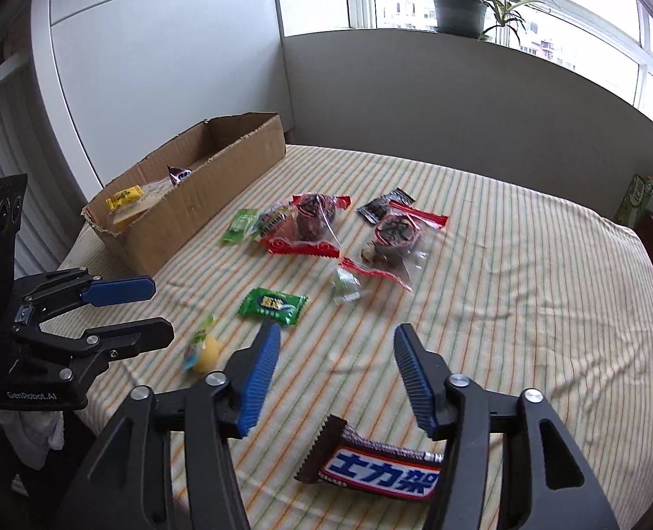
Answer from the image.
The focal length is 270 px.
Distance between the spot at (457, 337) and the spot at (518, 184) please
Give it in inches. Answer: I get 26.6 in.
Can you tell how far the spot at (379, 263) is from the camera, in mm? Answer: Close to 186 mm.
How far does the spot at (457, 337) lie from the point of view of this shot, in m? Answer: Somewhere near 0.155 m.
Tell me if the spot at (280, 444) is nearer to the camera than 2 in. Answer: No.
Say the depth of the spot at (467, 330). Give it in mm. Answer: I'd say 157 mm.
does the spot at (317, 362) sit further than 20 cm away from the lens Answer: No.
